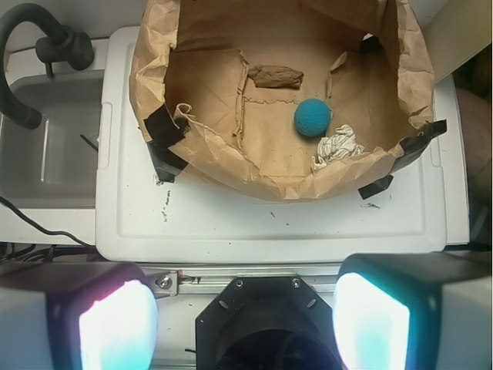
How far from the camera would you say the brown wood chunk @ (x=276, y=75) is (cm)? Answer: 28.3
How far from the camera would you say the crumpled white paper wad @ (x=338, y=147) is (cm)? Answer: 25.5
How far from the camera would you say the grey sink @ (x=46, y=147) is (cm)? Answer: 37.2
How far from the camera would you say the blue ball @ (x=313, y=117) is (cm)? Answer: 26.2
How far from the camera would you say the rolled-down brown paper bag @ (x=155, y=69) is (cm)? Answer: 18.8
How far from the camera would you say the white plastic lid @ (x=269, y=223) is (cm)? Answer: 28.0
